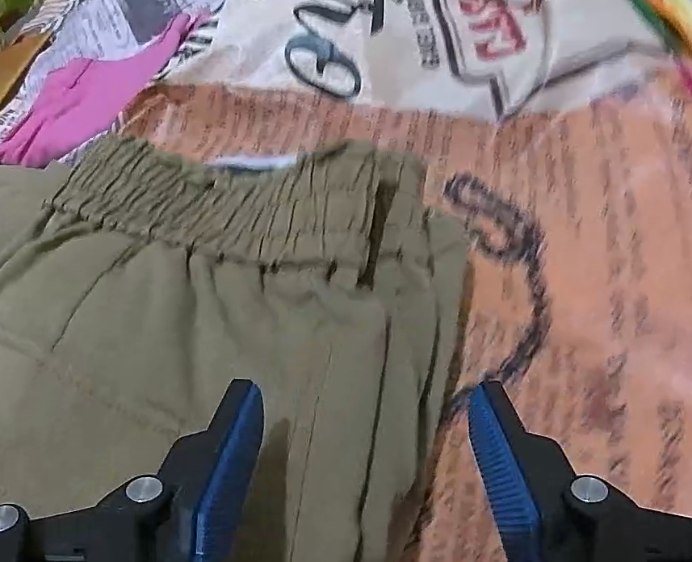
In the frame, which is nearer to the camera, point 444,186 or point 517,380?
point 517,380

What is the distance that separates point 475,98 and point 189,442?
0.28 metres

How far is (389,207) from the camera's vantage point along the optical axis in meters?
0.20

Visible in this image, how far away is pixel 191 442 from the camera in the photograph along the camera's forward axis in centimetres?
9.1

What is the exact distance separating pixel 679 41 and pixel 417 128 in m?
0.23

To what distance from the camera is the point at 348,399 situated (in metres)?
0.14

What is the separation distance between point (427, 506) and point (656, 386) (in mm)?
108

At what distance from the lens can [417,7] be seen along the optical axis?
1.074ft

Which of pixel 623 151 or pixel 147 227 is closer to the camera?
pixel 147 227

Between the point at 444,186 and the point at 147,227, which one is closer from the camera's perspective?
the point at 147,227

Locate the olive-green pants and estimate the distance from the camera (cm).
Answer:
[184, 320], 16.8 cm

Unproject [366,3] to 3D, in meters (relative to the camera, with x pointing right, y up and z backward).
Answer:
(0.014, 0.204, -0.328)

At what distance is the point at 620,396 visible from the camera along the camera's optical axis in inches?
7.01

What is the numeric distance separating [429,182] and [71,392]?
8.60 inches

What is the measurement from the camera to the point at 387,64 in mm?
316

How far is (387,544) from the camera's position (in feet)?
0.41

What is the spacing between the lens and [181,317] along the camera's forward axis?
16.9 centimetres

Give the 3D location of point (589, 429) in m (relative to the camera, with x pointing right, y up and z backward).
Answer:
(0.094, -0.058, -0.171)
